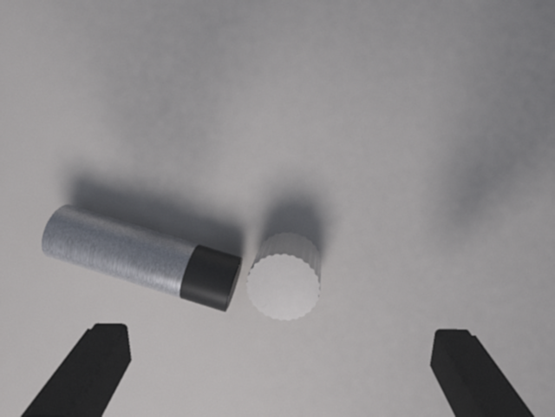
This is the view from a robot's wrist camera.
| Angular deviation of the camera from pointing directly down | 19 deg |
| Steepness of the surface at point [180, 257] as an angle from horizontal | 51 deg |
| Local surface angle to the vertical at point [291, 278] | 90 deg |
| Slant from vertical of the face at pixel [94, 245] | 66 deg |
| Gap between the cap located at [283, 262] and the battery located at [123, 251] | 0.4 cm |
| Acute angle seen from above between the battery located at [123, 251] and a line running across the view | 15 deg |
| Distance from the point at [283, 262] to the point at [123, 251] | 5.7 cm |
